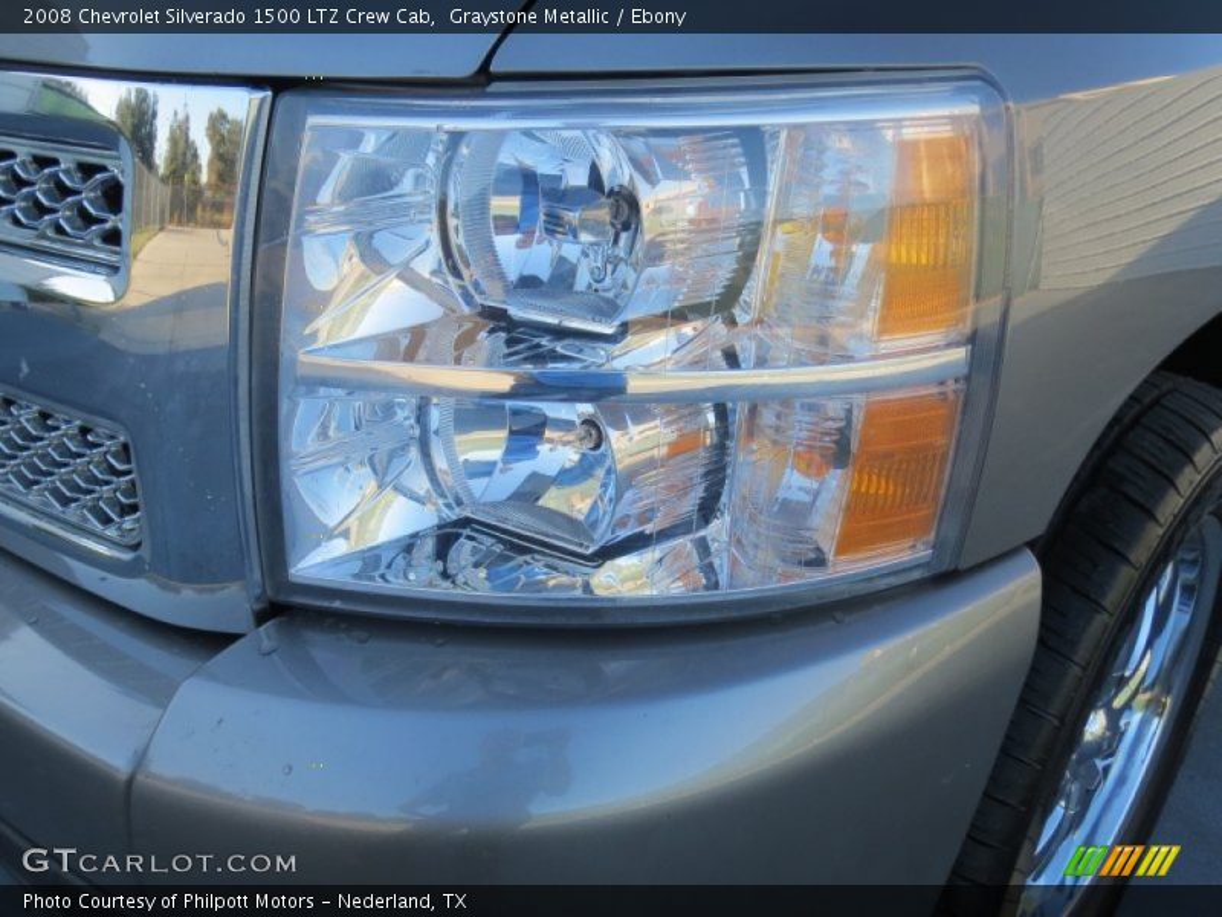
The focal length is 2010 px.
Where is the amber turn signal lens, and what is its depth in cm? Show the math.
Pixel: (929, 237)
Edge pixels: (917, 335), (941, 133)
Size in pixels = √((941 − 917)² + (335 − 133)²) = 203 px
Real size ≈ 12.4 cm
Distance = focal length × real size ÷ size in pixels = 2010 × 12.4 ÷ 203 = 122.8 cm
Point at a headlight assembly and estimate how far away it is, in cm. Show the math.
Pixel: (628, 341)
Edge pixels: (261, 390), (995, 298)
Size in pixels = √((995 − 261)² + (390 − 298)²) = 740 px
Real size ≈ 45.1 cm
Distance = focal length × real size ÷ size in pixels = 2010 × 45.1 ÷ 740 = 122.5 cm
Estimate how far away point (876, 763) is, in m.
1.28
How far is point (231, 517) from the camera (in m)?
1.27
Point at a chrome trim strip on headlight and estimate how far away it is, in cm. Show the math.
Pixel: (633, 384)
Edge pixels: (303, 379), (963, 375)
Size in pixels = √((963 − 303)² + (379 − 375)²) = 660 px
Real size ≈ 40.1 cm
Distance = focal length × real size ÷ size in pixels = 2010 × 40.1 ÷ 660 = 122.1 cm
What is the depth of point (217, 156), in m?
1.22
